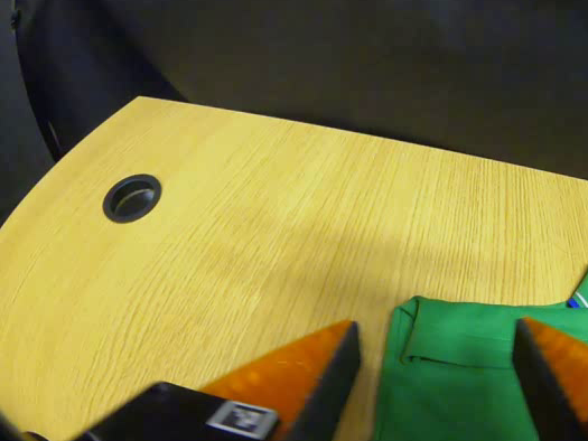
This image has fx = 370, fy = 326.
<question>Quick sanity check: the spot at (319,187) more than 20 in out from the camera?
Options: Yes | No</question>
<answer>No</answer>
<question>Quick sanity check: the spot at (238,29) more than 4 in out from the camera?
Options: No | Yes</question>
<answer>Yes</answer>
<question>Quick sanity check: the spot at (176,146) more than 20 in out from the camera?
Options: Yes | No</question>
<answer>No</answer>
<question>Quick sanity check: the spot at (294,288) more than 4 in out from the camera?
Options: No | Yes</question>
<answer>Yes</answer>
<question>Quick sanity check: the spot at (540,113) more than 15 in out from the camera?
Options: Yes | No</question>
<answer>No</answer>
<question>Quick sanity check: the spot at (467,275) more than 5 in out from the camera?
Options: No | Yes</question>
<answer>Yes</answer>
